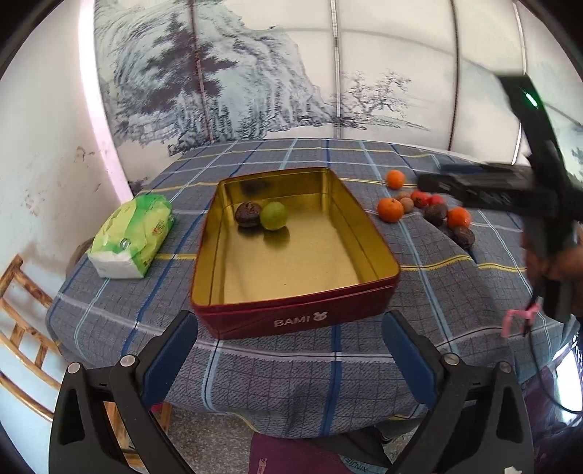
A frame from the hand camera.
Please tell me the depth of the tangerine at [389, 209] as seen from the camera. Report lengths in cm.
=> I'd estimate 28.5 centimetres.
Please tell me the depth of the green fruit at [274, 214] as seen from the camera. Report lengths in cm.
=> I'd estimate 28.2 centimetres.
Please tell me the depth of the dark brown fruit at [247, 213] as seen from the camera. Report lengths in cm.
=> I'd estimate 29.7 centimetres.
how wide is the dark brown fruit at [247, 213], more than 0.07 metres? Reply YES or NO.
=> NO
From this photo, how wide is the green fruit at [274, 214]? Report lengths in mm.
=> Probably around 35 millimetres.
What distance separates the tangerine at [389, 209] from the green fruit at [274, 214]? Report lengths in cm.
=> approx 15.8 centimetres
